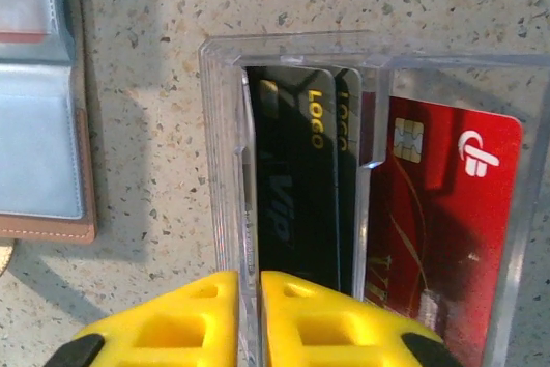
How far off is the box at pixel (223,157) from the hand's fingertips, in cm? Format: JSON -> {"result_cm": 7.1}
